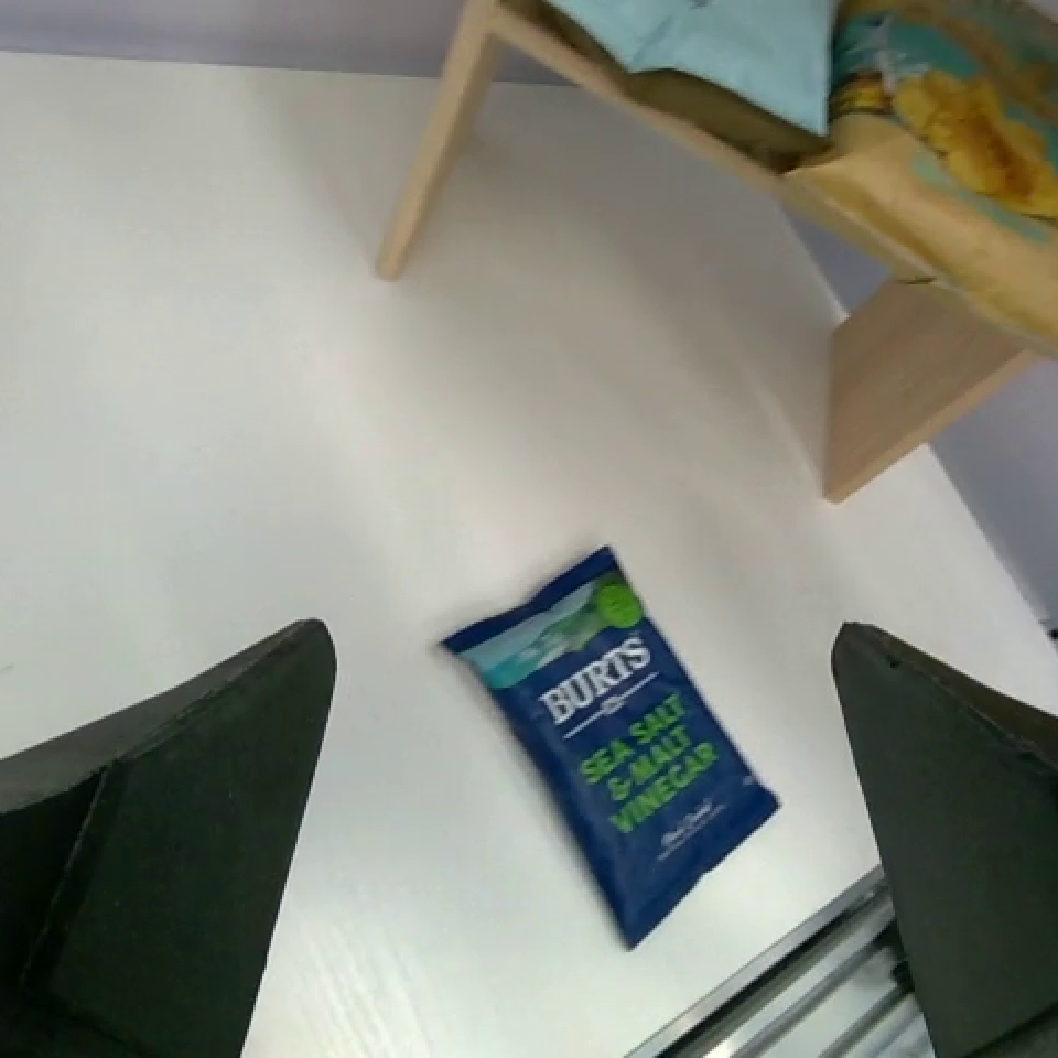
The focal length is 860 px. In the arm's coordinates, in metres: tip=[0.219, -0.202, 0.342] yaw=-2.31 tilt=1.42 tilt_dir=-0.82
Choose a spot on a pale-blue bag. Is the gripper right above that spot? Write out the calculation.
Pale-blue bag: pixel (765, 49)
Where the gripper would land: (291, 895)
Offset right in the image ≈ 0.119 m
Offset up in the image ≈ 0.368 m
Image right, in the arm's axes = (cos(yaw), sin(yaw)) = (cos(-2.31), sin(-2.31)) = (-0.674, -0.739)
Image up, in the arm's axes = (-sin(yaw), cos(yaw)) = (0.739, -0.674)
Move = offset right × image right + offset up × image up = 0.119 × (-0.674, -0.739) + 0.368 × (0.739, -0.674) = (0.192, -0.336) m
Target = tip + move = (0.219, -0.202) + (0.192, -0.336) = (0.411, -0.538) m
Length of the move = √(0.192² + (-0.336)²) = 0.387 m
Lined up (within 0.02 m)? 0.387 ≥ 0.02, so no
